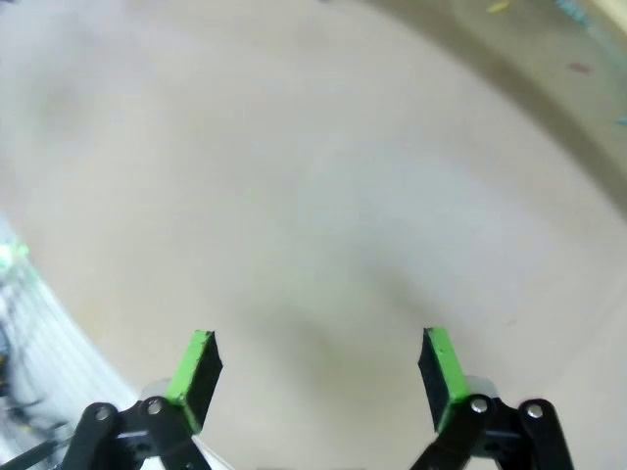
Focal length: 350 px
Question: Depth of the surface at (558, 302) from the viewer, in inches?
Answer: 10.0 inches or so.

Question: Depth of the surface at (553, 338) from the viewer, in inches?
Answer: 10.0 inches or so.

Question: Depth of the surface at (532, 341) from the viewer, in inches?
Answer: 10.2 inches or so.

